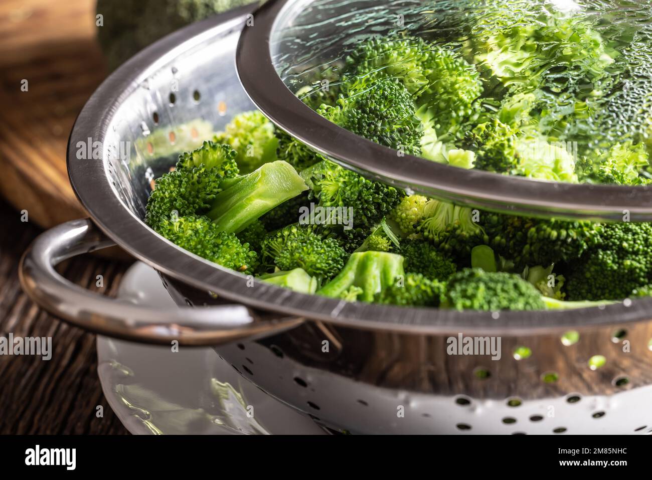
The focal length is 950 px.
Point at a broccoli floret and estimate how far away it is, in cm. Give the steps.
Position in the image: (222, 193)
Endpoints: (148, 201), (306, 186)
Apparent size = sqrt((306 - 148)^2 + (201 - 186)^2) = 159 px
Actual size ≈ 6.1 cm
Depth = focal length * actual size / apparent size = 950 * 6.1 / 159 = 36.4 cm
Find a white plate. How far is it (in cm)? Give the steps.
Position in the image: (183, 382)
Endpoints: (97, 338), (322, 434)
Apparent size = sqrt((322 - 97)^2 + (434 - 338)^2) = 245 px
Actual size ≈ 9.7 cm
Depth = focal length * actual size / apparent size = 950 * 9.7 / 245 = 37.6 cm
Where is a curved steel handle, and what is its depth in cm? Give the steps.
Position in the image: (126, 311)
Endpoints: (21, 262), (293, 327)
Apparent size = sqrt((293 - 21)^2 + (327 - 262)^2) = 280 px
Actual size ≈ 8.6 cm
Depth = focal length * actual size / apparent size = 950 * 8.6 / 280 = 29.2 cm
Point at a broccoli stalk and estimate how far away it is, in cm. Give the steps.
Position in the image: (254, 195)
Endpoints: (211, 219), (296, 172)
Apparent size = sqrt((296 - 211)^2 + (219 - 172)^2) = 97 px
Actual size ≈ 3.8 cm
Depth = focal length * actual size / apparent size = 950 * 3.8 / 97 = 37.2 cm
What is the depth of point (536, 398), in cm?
30.9
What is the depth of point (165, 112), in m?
0.41
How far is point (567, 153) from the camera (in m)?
0.33
